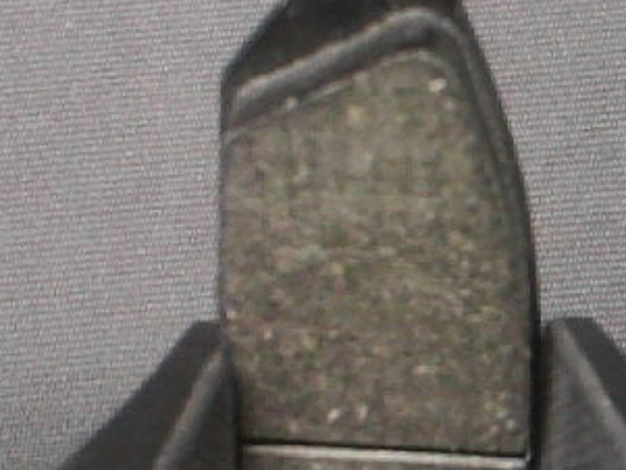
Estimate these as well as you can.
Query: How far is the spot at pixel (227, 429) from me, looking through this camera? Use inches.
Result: 4.2 in
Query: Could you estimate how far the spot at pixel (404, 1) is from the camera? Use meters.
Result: 0.097 m
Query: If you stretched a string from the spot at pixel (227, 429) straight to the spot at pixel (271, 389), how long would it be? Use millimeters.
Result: 6 mm
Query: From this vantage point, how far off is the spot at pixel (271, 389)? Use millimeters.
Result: 109 mm
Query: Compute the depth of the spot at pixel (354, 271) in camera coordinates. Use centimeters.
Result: 10.3 cm
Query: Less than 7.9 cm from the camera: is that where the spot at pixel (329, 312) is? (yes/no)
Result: no
